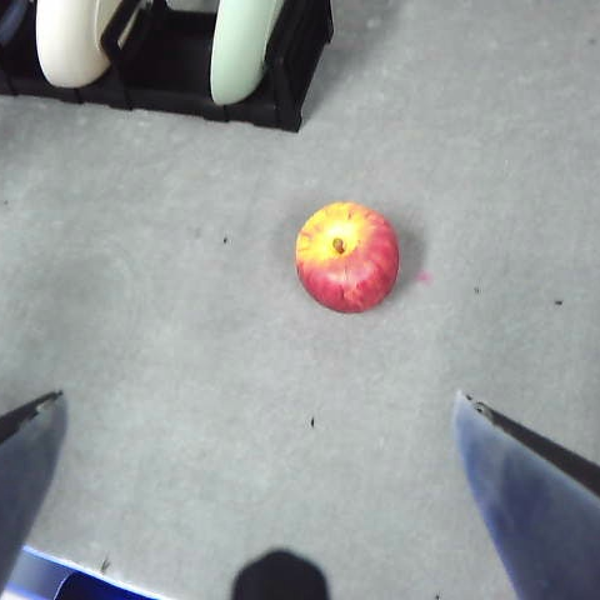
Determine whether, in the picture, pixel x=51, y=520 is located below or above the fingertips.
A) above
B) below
B
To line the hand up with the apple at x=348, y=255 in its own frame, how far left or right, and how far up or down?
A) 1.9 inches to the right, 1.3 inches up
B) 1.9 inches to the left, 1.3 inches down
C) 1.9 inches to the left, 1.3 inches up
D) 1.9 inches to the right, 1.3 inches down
D
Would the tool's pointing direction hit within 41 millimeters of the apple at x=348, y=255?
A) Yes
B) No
B
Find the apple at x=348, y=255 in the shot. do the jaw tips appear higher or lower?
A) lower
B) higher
A
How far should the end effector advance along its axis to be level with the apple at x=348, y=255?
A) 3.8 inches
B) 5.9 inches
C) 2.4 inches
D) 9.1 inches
D
